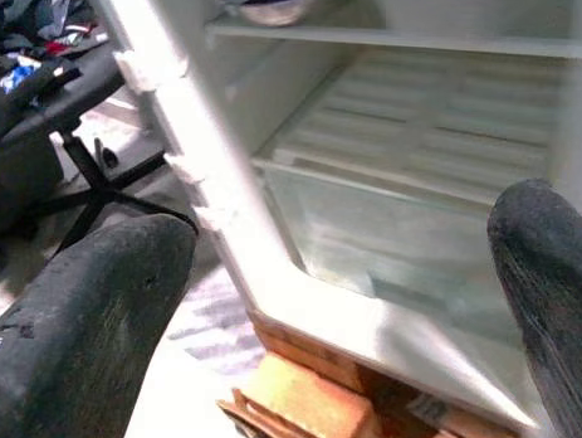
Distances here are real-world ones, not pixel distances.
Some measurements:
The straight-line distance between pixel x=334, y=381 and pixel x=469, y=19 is 63 centimeters.
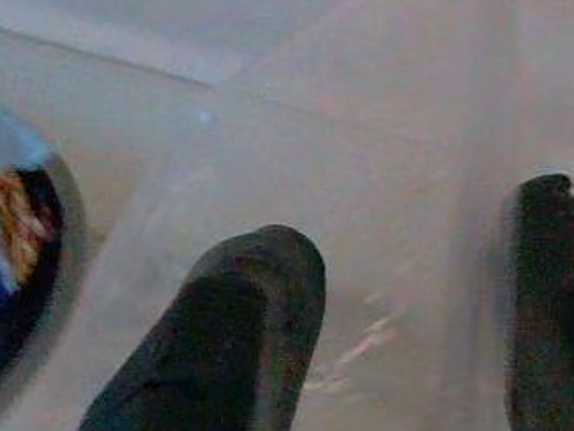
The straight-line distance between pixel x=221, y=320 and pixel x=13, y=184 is 14 centimeters.
